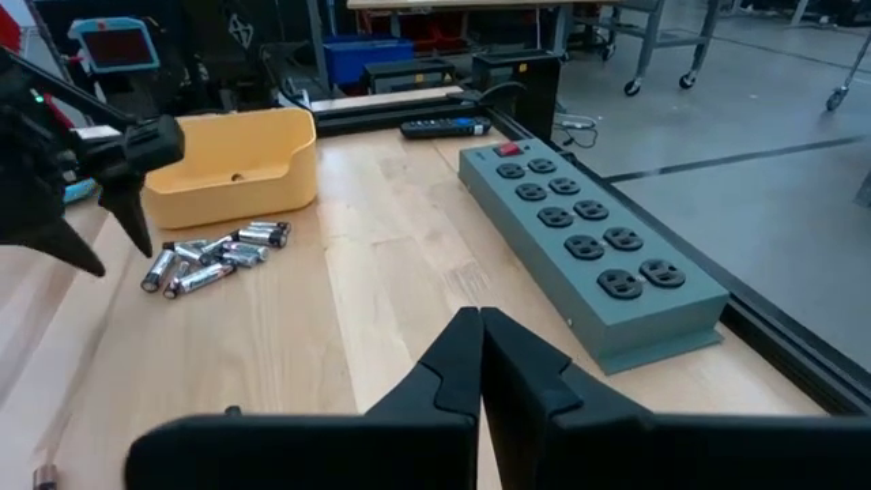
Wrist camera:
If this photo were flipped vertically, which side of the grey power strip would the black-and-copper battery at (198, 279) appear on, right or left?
left
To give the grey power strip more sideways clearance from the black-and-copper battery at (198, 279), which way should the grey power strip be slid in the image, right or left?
right
